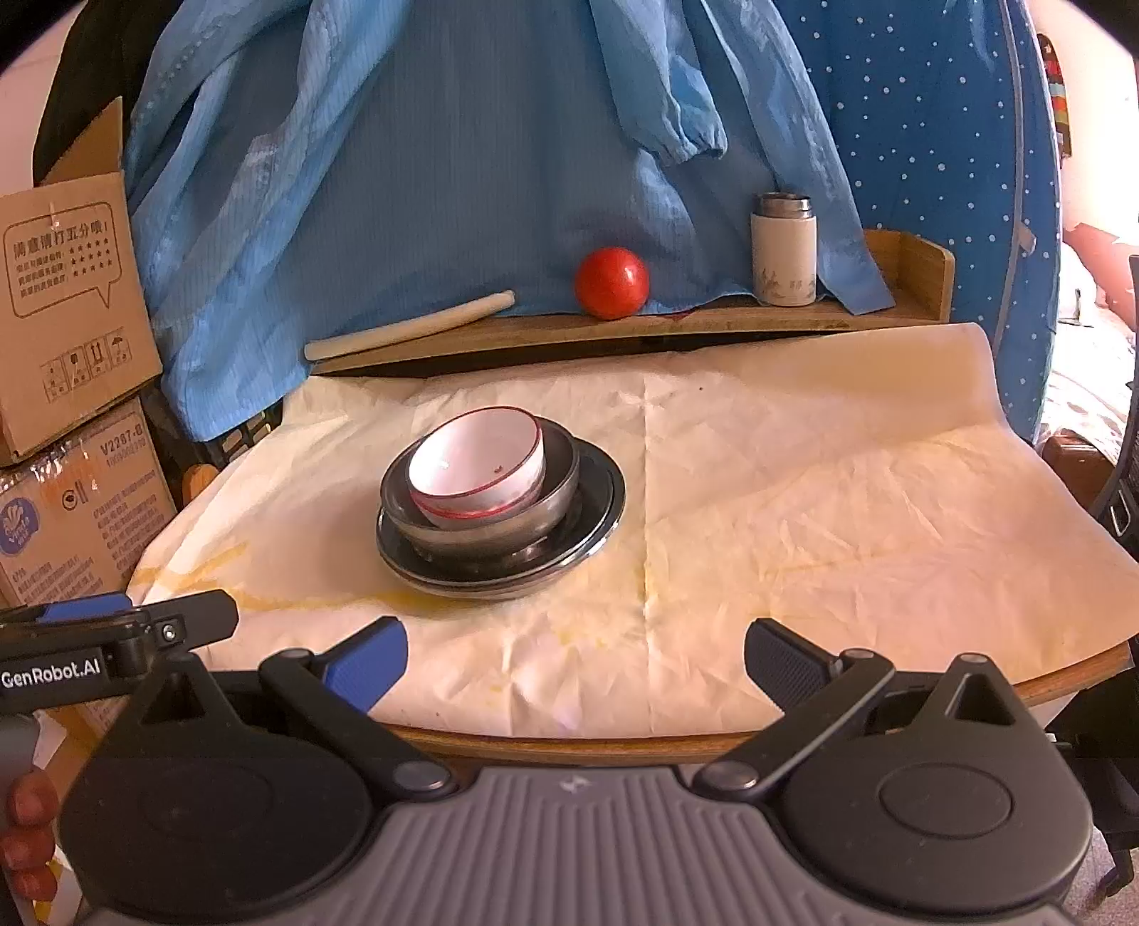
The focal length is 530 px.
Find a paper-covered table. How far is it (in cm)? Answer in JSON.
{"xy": [818, 512], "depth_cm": 33.9}
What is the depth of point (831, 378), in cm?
46.1
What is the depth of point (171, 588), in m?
0.321
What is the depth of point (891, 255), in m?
0.484
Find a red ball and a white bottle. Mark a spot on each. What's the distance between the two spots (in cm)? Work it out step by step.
Red ball: at (611, 281), depth ≈ 46.6 cm
White bottle: at (782, 249), depth ≈ 44.7 cm
Offset in the image plane ≈ 17.1 cm
Depth offset = 46.6 − 44.7 = 1.9 cm
Distance = √(offset in the image plane² + depth offset²) = √(17.1² + 1.9²) = 17.2 cm
